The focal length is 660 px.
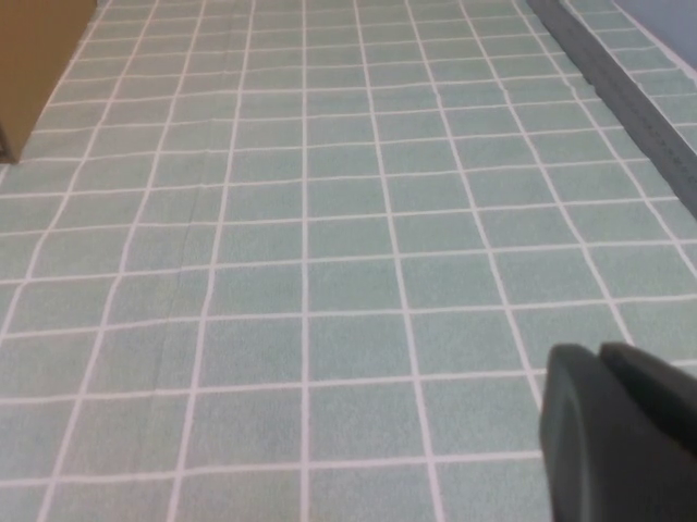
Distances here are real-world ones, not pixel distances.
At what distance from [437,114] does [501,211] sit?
0.12 metres

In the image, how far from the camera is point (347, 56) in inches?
21.39

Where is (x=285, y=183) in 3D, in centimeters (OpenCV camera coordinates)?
(-3.3, -5.3, 40.5)

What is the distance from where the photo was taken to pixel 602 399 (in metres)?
0.08

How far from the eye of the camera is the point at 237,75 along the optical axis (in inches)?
20.63

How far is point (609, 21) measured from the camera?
0.57m

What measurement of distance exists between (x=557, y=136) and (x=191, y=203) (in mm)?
237

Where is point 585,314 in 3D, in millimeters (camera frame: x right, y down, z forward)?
(114, 21, 307)

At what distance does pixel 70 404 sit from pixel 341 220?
0.17m

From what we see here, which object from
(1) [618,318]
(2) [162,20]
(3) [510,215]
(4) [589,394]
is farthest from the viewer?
(2) [162,20]

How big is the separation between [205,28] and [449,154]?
303mm

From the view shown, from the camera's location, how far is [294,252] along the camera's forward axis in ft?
1.16

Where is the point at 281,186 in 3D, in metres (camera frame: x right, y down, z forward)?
(-0.036, -0.051, 0.402)

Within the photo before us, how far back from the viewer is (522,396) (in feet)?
0.90

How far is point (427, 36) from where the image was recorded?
0.56 m

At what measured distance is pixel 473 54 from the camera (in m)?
0.53

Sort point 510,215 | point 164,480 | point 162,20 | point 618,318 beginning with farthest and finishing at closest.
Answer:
point 162,20, point 510,215, point 618,318, point 164,480

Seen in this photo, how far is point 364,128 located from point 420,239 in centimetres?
12.8

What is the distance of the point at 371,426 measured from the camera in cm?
26.6

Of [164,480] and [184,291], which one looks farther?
[184,291]

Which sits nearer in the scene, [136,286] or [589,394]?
[589,394]

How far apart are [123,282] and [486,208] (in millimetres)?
202
